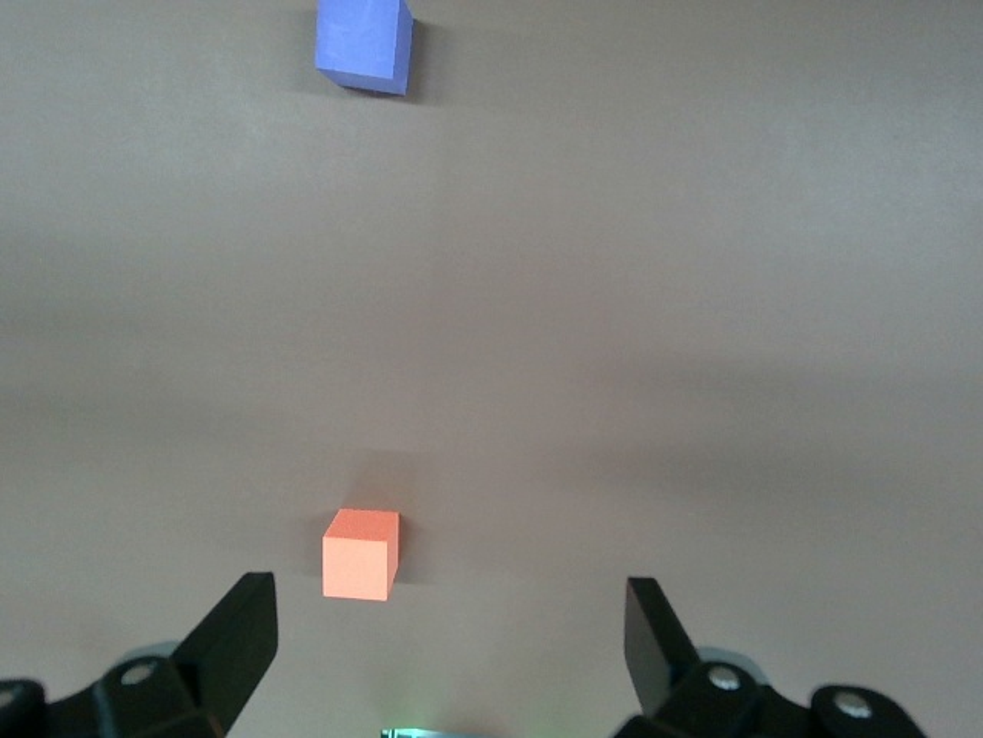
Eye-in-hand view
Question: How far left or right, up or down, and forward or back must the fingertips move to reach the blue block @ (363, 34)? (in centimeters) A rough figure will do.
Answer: 8 centimeters left, 27 centimeters up and 31 centimeters forward.

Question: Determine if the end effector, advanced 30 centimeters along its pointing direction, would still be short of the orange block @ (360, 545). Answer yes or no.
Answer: Yes.

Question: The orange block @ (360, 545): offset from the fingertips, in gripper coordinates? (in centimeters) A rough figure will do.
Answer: 11 centimeters left, 14 centimeters down and 37 centimeters forward.

